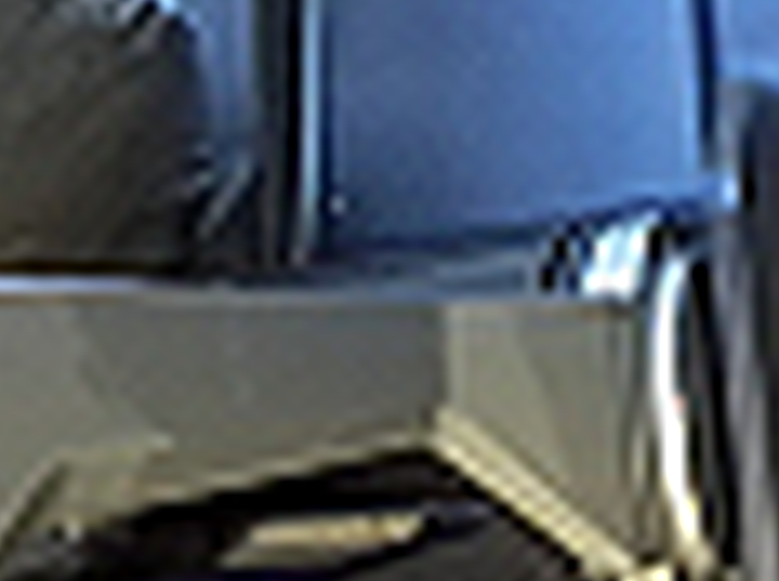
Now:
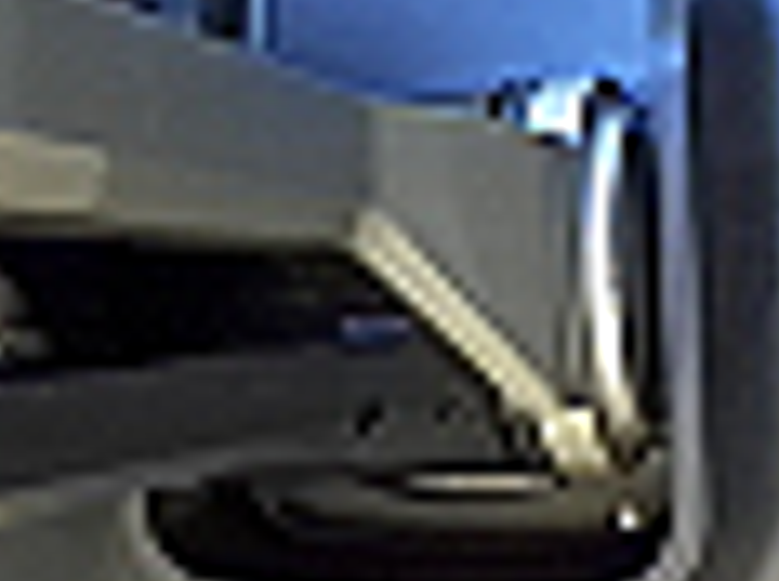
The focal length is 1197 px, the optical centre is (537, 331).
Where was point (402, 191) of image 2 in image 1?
[474, 385]
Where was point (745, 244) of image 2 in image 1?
out of view
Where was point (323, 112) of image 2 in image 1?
[395, 326]
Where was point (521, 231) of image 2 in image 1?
[591, 400]
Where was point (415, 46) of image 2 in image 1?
[472, 175]
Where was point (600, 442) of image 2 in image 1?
out of view
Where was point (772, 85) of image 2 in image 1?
out of view
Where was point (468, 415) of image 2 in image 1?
out of view
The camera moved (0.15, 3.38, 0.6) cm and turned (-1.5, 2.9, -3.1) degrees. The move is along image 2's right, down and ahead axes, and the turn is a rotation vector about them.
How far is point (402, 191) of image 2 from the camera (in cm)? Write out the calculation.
Same point in image 1: (474, 385)
Lens distortion: small
Corrected for the turn = (474, 385) rotated by (1.5, -2.9, 3.1) degrees = (411, 349)
Parallax in y = 349 - 191 = 158 px
Pixels from centre = 349 - 331 = 18 px
Depth = (focal length × move down - pixels from centre × move ahead) / parallax = (1197 × 3.38 - 18 × 0.6) / 158 = (4045.86 - 10.8) / 158 = 4035.06 / 158 = 25.5 cm
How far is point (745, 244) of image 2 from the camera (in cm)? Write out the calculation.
Same point in image 1: out of view, so can't triangulate
Depth by eye ≈ 37.5 cm
